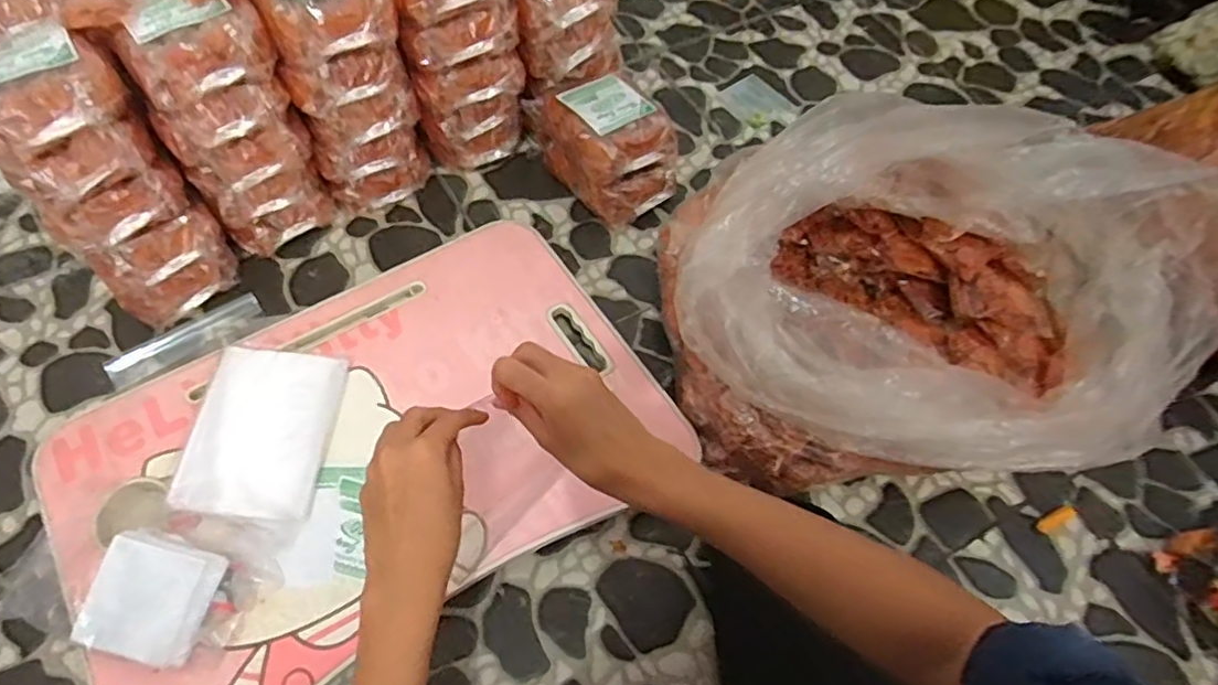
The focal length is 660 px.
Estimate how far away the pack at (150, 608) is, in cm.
59.0
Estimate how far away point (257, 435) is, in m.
0.66
